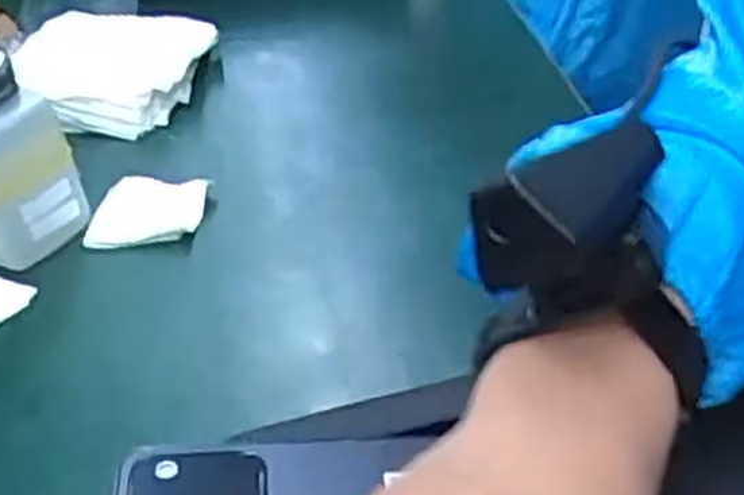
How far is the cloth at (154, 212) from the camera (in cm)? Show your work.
Opposite edges: (92, 214), (204, 214)
Physical size ~ 5.9 cm
Size in the image = 204 - 92 = 112 px
Focal length ~ 1040 px
Distance = focal length * physical size / size in the image = 1040 * 5.9 / 112 = 54.8 cm
